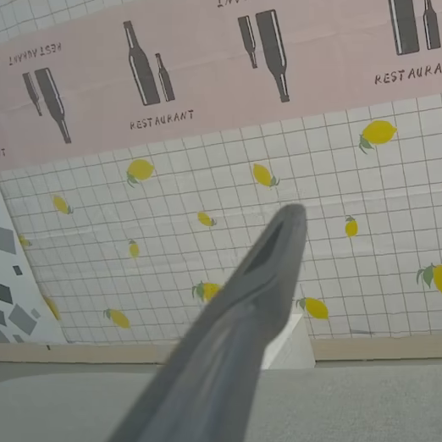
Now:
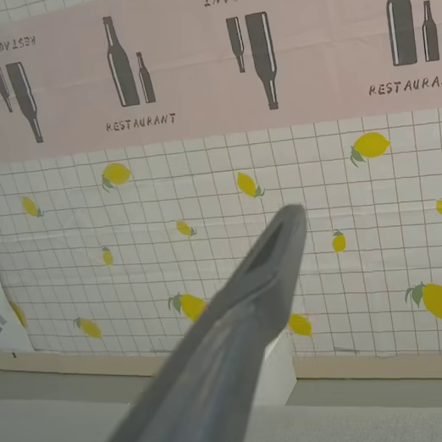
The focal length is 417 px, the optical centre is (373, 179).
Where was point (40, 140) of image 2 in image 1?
[68, 140]
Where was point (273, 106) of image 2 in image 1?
[285, 98]
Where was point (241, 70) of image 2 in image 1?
[254, 66]
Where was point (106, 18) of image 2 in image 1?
[126, 22]
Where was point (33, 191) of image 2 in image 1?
[63, 189]
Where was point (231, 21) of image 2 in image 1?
[242, 20]
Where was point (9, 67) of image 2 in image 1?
[38, 73]
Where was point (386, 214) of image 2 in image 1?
[395, 198]
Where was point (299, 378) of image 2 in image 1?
[317, 361]
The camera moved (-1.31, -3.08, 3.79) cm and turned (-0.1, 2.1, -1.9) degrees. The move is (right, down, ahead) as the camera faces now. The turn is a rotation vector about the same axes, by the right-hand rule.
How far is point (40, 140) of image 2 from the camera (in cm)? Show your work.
In image 1: (68, 140)
Lens distortion: too large to triangulate
Estimated depth ≈ 95.1 cm
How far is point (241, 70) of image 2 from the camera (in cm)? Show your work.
In image 1: (254, 66)
Lens distortion: small
With the camera's turn undone = (254, 66) rotated by (0.1, -2.1, 1.9) degrees = (241, 60)
Shift in y = 60 - 70 = -10 px
Pixels from centre = 60 - 179 = -119 px
Depth = (focal length × move down - pixels from centre × move ahead) / shift = (417 × (-3.08) - (-119) × 3.79) / (-10) = (-1284.36 - (-451.01)) / (-10) = -833.35 / (-10) = 83.3 cm
